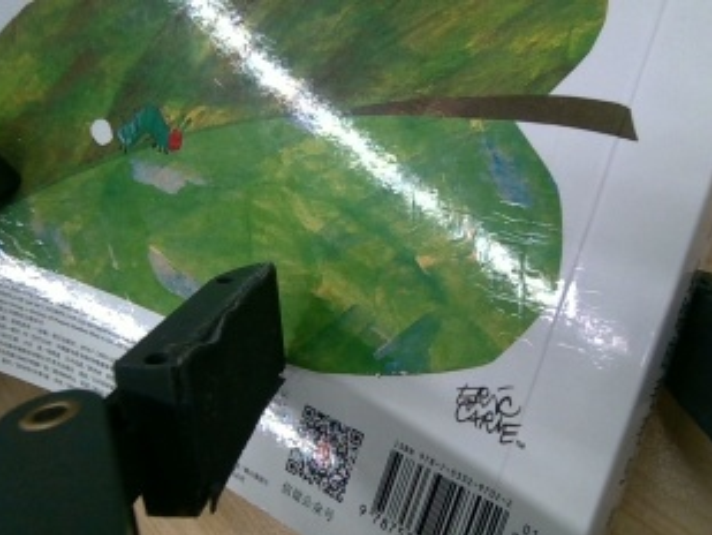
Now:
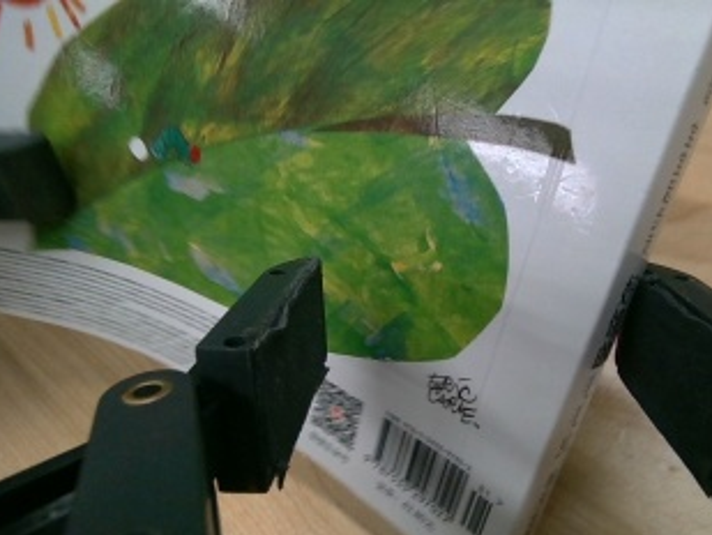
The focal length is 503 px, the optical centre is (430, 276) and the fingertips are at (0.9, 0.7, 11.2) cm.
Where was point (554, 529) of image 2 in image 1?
[630, 531]
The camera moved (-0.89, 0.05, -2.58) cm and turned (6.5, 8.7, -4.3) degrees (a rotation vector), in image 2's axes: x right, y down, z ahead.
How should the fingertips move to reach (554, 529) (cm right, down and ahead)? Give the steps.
Same point in image 1: (630, 531)
Lens distortion: small
With the camera's turn undone = (630, 531) rotated by (-6.5, -8.7, 4.3) degrees = (534, 606)
Shift in y = 606 - 529 = 77 px
Pixels from centre = 606 - 276 = 330 px
Depth = (focal length · move down - pixels from centre · move ahead) / shift = (503 · 0.05 - 330 · (-2.58)) / 77 = (25.15 - (-851.4)) / 77 = 876.55 / 77 = 11.4 cm
Right of the camera = (x - centre x) · depth / focal length = (554 - 430) · 11.4 / 503 = 2.8 cm
Down from the camera = (y - centre y) · depth / focal length = (529 - 276) · 11.4 / 503 = 5.7 cm
Offset = (right, down, depth) - fingertips = (2.8, 5.7, 11.4) - (0.9, 0.7, 11.2) = (1.9, 5.0, 0.2) cm
Is that point where the fingertips would close? no
